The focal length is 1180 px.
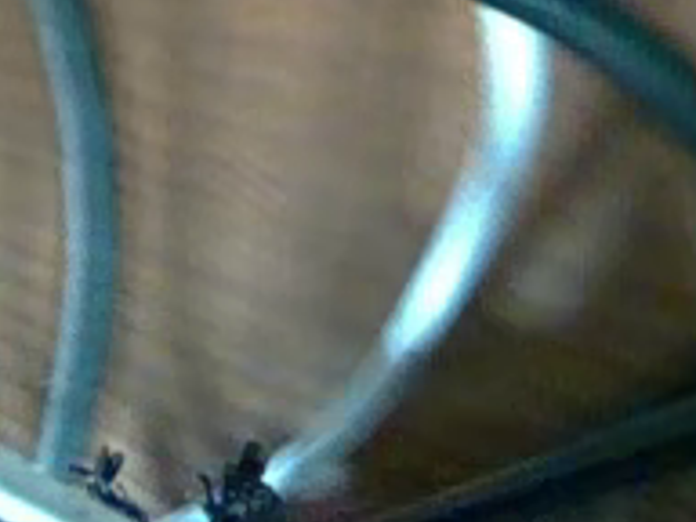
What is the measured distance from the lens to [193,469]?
0.416 feet

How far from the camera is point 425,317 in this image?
116 mm

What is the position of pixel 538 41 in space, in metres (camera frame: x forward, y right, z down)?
(0.112, 0.017, -0.021)

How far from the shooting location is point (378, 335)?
0.118m

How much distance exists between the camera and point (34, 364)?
138 mm

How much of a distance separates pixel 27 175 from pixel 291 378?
44 mm

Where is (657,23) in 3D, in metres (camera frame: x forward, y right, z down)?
(0.108, 0.027, -0.021)

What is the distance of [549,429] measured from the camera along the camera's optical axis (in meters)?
0.110

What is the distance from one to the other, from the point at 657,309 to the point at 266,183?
4.1 centimetres

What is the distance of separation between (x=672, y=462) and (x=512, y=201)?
26 millimetres

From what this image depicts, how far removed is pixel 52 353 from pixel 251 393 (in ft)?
0.091

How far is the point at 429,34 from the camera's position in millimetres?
117

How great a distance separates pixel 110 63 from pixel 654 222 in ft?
0.211

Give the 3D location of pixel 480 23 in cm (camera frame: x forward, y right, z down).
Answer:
(11.5, 1.2, -2.3)

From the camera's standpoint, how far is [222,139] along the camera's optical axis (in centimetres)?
12.8

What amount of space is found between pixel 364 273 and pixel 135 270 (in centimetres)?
2.9

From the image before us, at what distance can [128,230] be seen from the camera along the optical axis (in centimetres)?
13.3

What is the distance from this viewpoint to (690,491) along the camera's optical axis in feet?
0.344
